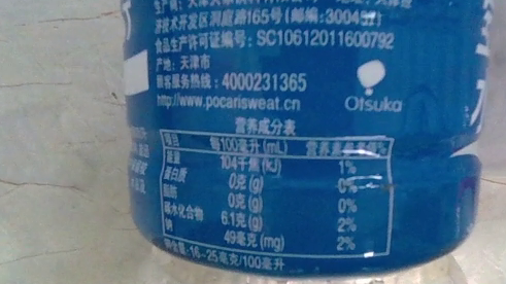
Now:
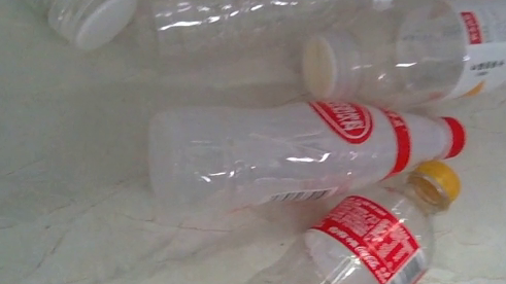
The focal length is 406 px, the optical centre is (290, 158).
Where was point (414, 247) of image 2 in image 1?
out of view
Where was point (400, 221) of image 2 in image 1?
out of view
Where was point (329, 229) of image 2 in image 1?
out of view
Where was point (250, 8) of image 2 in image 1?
out of view
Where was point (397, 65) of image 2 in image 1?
out of view
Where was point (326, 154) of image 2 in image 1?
out of view
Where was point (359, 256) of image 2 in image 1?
out of view
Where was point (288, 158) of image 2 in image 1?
out of view
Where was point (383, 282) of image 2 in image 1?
out of view
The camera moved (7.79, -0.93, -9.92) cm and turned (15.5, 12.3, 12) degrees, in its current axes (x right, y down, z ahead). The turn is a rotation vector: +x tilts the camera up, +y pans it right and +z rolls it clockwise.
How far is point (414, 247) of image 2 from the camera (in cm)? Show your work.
In image 1: out of view, so can't triangulate
Depth ≈ 20.7 cm
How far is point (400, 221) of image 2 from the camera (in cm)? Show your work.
In image 1: out of view, so can't triangulate
Depth ≈ 20.9 cm
